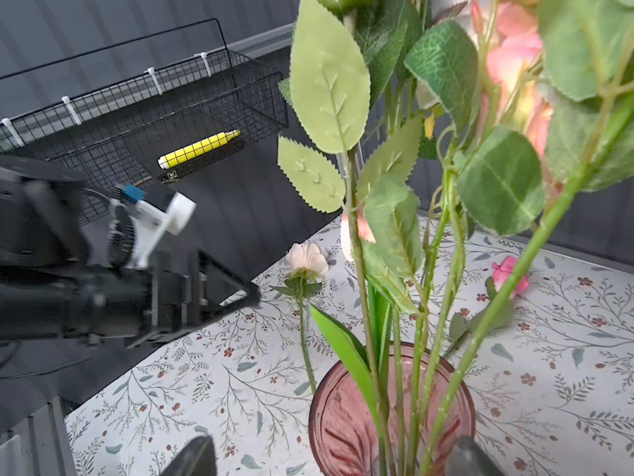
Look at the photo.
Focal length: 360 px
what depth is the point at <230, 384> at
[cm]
approx. 54.0 cm
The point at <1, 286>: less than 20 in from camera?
yes
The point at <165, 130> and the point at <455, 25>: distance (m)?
approx. 0.562 m
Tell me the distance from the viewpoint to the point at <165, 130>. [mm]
approx. 610 mm
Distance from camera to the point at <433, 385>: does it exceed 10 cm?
yes
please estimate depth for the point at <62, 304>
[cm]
approx. 27.1 cm
